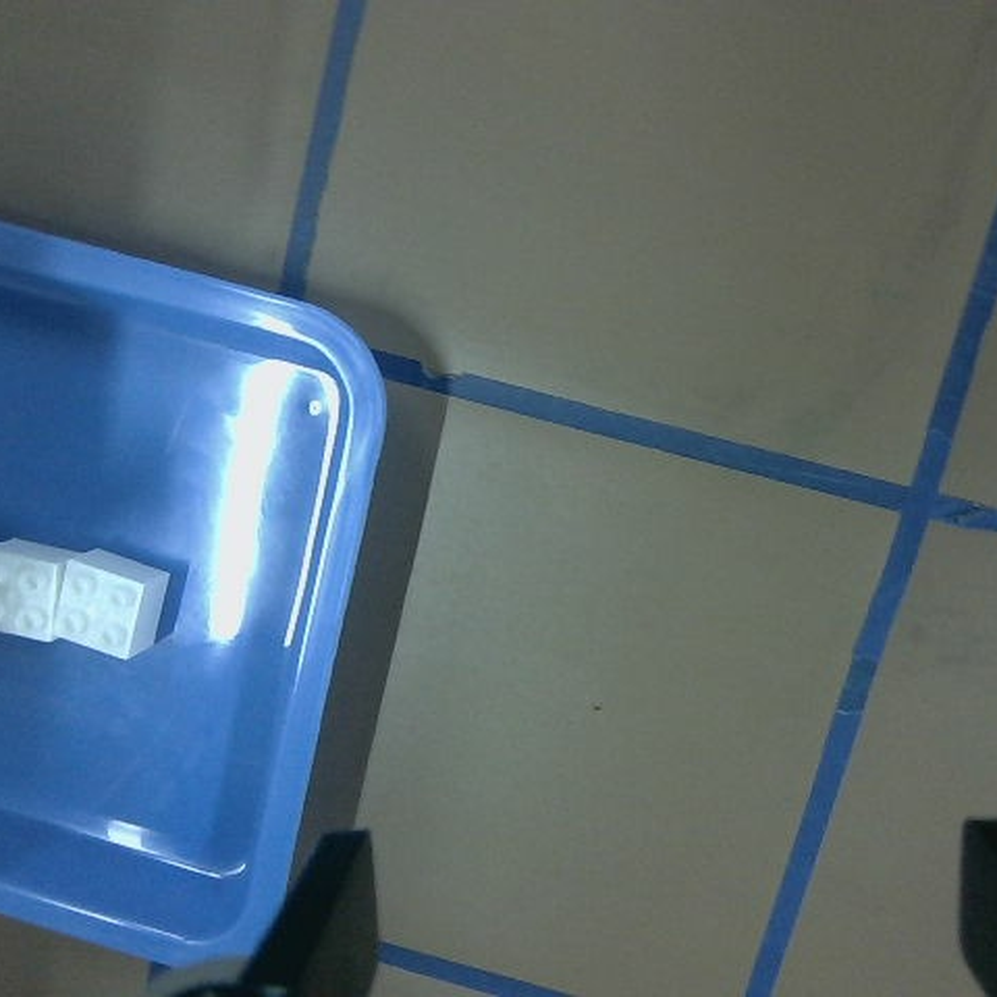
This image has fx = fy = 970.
[request] how far in front of the tool tip is the white block @ 113,597, along the approach
Use inches.
[reply] 8.1 inches more.
[request] To grab the white block @ 113,597, do I steer left or right?
[reply] I'm going with left.
